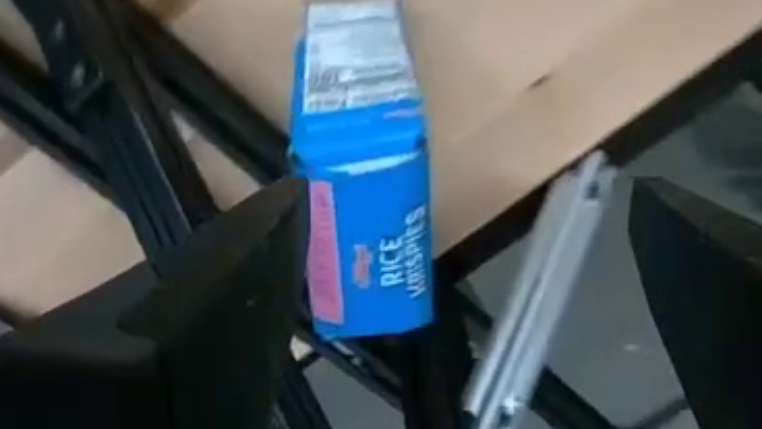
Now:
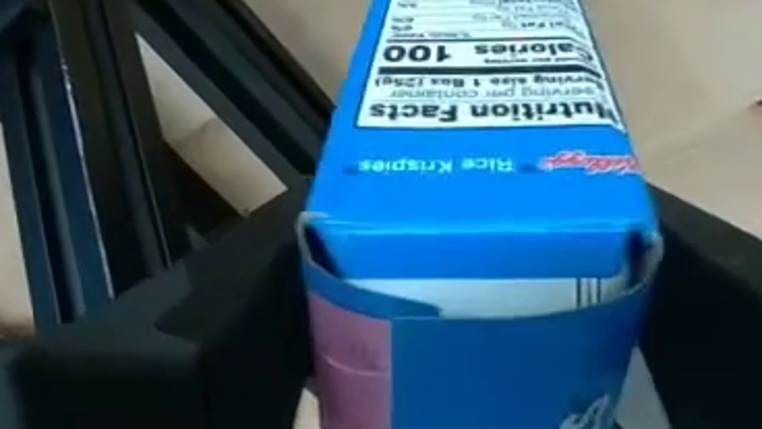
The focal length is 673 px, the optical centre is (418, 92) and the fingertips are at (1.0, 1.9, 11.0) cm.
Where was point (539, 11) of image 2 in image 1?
[380, 48]
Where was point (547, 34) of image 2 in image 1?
[385, 60]
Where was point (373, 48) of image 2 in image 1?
[304, 80]
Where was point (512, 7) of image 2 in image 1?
[367, 48]
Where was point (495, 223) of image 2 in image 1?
[367, 144]
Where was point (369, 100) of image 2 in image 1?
[306, 101]
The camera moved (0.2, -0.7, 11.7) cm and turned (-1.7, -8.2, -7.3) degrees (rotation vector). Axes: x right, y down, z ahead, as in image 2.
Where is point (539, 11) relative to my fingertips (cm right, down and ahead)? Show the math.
Same point in image 1: (380, 48)
Lens distortion: small
Without the rotation = (380, 48) rotated by (1.7, 8.2, 7.3) degrees = (484, 29)
Disparity in x = 484 - 539 = -55 px
Pixels from centre = 484 - 418 = 66 px
Depth = (focal length * move right - pixels from centre * move ahead) / disparity = (673 * 0.2 - 66 * 11.7) / (-55) = (134.6 - 772.2) / (-55) = -637.6 / (-55) = 11.6 cm
Right of the camera = (x - centre x) * depth / focal length = (539 - 418) * 11.6 / 673 = 2.1 cm
Down from the camera = (y - centre y) * depth / focal length = (11 - 92) * 11.6 / 673 = -1.4 cm
Offset = (right, down, depth) - fingertips = (2.1, -1.4, 11.6) - (1.0, 1.9, 11.0) = (1.1, -3.3, 0.6) cm
Between the fingers? no
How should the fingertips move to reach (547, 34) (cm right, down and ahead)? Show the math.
Same point in image 1: (385, 60)
Lens distortion: small
Without the rotation = (385, 60) rotated by (1.7, 8.2, 7.3) degrees = (487, 42)
Disparity in x = 487 - 547 = -60 px
Pixels from centre = 487 - 418 = 69 px
Depth = (focal length * move right - pixels from centre * move ahead) / disparity = (673 * 0.2 - 69 * 11.7) / (-60) = (134.6 - 807.3) / (-60) = -672.7 / (-60) = 11.2 cm
Right of the camera = (x - centre x) * depth / focal length = (547 - 418) * 11.2 / 673 = 2.1 cm
Down from the camera = (y - centre y) * depth / focal length = (34 - 92) * 11.2 / 673 = -1.0 cm
Offset = (right, down, depth) - fingertips = (2.1, -1.0, 11.2) - (1.0, 1.9, 11.0) = (1.1, -2.9, 0.2) cm
Between the fingers? no
